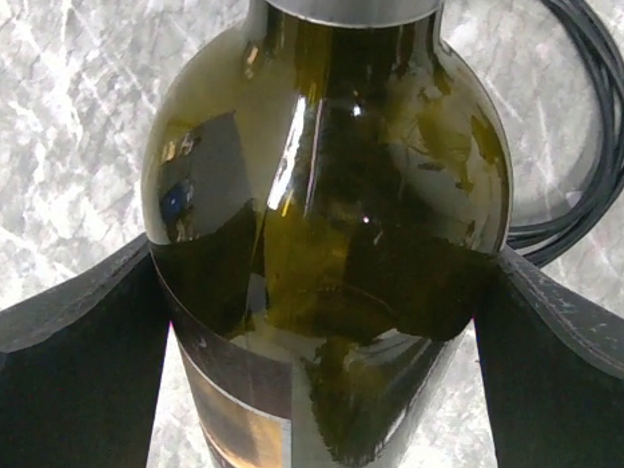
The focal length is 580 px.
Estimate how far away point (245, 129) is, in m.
0.087
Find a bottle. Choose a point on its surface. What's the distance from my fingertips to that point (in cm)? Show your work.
Where the fingertips would meet: pixel (331, 245), depth ≈ 14.9 cm
Bottle: pixel (326, 174), depth ≈ 8.6 cm
Forward = object depth - fingertip depth = 8.6 - 14.9 = -6.3 cm
Right of the fingertips ≈ 0.2 cm
Down from the fingertips ≈ -1.8 cm
Distance = √(forward² + right² + down²) = √((-6.3)² + 0.2² + (-1.8)²) = 6.6 cm
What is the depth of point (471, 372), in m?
0.301
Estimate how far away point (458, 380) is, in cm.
30.0
